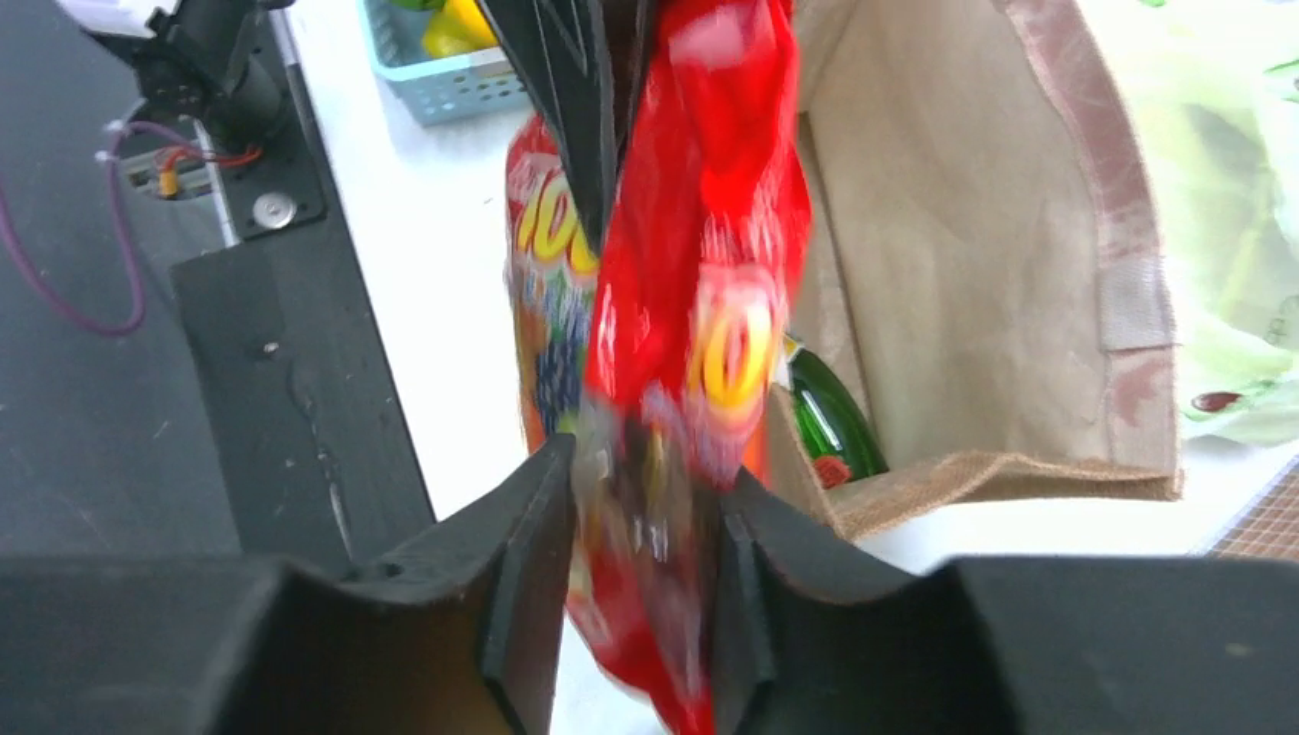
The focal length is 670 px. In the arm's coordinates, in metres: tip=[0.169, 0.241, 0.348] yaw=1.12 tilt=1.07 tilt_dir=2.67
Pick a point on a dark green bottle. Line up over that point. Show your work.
Dark green bottle: at (841, 444)
Going straight down, the gripper lands at: (630, 448)
Error right in the image ≈ 0.145 m
Error up in the image ≈ 0.024 m
Image right, in the arm's axes = (cos(yaw), sin(yaw)) = (cos(1.12), sin(1.12)) = (0.436, 0.900)
Image up, in the arm's axes = (-sin(yaw), cos(yaw)) = (-0.900, 0.436)
Move = error right × image right + error up × image up = 0.145 × (0.436, 0.900) + 0.024 × (-0.900, 0.436) = (0.042, 0.141) m
Target = tip + move = (0.169, 0.241) + (0.042, 0.141) = (0.211, 0.382) m
Length of the move = √(0.042² + 0.141²) = 0.147 m
Lined up to begin with (within 0.02 m)? 0.147 ≥ 0.02, so no
